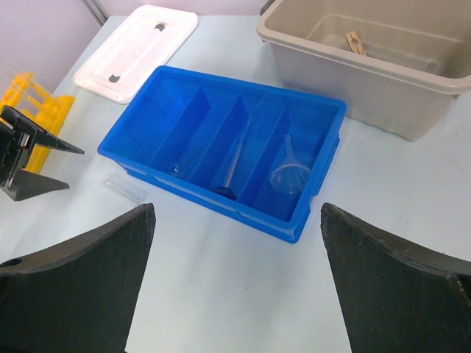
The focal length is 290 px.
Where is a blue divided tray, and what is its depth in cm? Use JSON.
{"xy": [187, 119], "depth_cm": 50.5}
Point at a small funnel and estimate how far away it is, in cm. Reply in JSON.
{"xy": [288, 179], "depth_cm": 42.2}
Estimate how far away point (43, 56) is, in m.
0.731
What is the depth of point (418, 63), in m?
0.482
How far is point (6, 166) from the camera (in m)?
0.386
